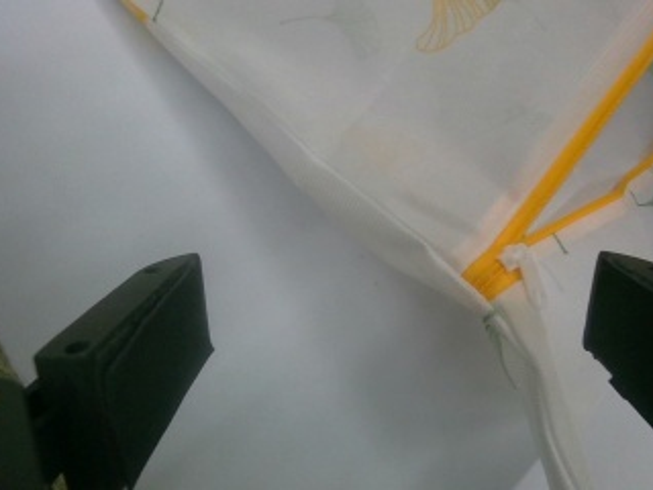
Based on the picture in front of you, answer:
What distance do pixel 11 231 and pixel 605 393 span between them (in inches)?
11.44

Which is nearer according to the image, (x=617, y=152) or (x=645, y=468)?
(x=645, y=468)

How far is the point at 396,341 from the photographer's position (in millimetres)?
207

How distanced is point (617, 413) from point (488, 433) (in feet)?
0.270

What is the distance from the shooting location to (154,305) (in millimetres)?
74

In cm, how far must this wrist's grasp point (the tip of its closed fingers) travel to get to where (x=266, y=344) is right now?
9.6

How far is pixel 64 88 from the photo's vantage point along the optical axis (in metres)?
0.204

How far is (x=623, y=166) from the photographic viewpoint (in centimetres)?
28.8

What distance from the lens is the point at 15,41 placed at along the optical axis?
20.6 cm

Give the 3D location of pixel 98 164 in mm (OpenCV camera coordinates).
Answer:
(-98, -35, 197)

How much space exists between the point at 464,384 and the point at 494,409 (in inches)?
0.77

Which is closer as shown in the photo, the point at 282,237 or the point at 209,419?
the point at 209,419

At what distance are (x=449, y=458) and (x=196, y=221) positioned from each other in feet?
0.510

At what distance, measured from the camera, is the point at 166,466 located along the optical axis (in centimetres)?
16.8

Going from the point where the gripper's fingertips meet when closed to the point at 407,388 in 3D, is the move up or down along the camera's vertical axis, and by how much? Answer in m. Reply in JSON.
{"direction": "down", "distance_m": 0.058}

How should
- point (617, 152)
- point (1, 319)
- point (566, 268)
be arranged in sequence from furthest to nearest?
point (617, 152) > point (566, 268) > point (1, 319)

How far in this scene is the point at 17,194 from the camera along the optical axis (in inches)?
7.29

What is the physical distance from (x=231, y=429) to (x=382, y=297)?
8.8 cm

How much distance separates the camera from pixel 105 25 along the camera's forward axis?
0.720 ft

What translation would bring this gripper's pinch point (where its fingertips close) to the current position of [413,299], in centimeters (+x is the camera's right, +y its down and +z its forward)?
(2.6, 1.9, 10.3)

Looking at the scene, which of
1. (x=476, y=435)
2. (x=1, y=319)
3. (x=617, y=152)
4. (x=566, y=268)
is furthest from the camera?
(x=617, y=152)

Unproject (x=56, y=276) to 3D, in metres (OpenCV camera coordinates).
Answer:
(-0.105, 0.012, 0.179)

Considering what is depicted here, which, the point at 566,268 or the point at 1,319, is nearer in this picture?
the point at 1,319

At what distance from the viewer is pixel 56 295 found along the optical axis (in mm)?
177

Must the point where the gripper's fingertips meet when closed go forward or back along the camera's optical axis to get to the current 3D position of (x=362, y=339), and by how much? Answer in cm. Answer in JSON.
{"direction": "forward", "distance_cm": 9.0}

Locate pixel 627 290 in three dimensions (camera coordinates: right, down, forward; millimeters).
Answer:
(52, 8, 72)
